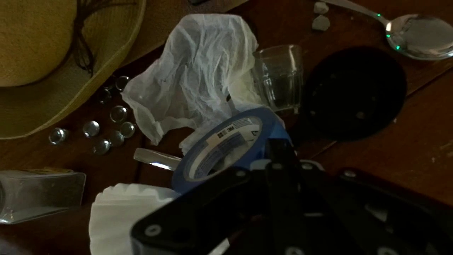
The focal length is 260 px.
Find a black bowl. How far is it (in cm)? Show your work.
Location: (355, 95)
Edge pixels: (321, 61), (387, 126)
Span in pixels = √((387 - 321)² + (126 - 61)²) = 93 px
Real span ≈ 8.6 cm
Depth = focal length · real span / span in pixels = 260 · 8.6 / 93 = 24.0 cm
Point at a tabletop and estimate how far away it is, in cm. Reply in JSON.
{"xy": [424, 156], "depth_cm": 24.8}
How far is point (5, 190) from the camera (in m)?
0.22
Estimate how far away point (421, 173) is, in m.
0.25
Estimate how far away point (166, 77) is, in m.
0.27
